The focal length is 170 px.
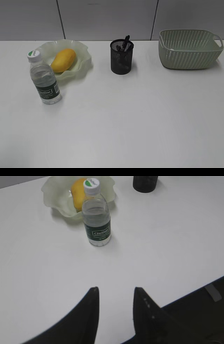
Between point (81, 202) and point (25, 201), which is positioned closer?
point (81, 202)

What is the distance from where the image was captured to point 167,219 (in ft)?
1.645

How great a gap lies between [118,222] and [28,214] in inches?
10.64

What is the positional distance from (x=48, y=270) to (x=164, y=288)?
271 millimetres

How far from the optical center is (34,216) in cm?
51.0

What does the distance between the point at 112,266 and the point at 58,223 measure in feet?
0.679

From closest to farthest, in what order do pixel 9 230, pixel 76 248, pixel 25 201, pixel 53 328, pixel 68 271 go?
pixel 53 328
pixel 68 271
pixel 76 248
pixel 9 230
pixel 25 201

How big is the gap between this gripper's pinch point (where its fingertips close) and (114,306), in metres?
0.255

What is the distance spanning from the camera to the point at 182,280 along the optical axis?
15.57 inches

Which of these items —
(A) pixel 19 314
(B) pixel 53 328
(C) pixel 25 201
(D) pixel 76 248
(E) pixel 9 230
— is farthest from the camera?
(C) pixel 25 201

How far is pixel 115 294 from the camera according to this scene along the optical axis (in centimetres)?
37.8

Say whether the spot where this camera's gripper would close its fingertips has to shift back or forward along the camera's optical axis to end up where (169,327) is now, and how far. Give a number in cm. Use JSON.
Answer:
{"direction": "back", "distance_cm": 4.8}

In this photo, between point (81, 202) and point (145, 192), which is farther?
point (145, 192)

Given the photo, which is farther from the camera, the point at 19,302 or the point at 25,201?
the point at 25,201

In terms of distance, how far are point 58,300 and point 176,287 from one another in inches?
10.17

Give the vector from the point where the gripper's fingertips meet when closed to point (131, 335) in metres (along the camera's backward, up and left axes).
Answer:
(-0.212, -0.125, -0.034)

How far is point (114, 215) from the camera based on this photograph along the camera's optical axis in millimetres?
512

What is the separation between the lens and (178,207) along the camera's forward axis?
526 mm

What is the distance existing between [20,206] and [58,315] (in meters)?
0.369

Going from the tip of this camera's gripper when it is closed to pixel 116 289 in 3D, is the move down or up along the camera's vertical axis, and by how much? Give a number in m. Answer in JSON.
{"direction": "down", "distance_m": 0.048}

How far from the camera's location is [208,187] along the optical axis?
0.577 metres

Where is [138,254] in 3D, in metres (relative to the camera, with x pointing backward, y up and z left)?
(-0.434, -0.003, -0.066)

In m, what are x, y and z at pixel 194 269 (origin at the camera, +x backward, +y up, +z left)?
(-0.411, -0.037, -0.195)

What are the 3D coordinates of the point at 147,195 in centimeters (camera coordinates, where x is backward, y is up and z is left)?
(-55.9, 18.9, -11.6)

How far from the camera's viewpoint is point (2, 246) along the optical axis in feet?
1.482

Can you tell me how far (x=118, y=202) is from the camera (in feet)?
1.780

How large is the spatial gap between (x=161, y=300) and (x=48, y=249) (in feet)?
0.984
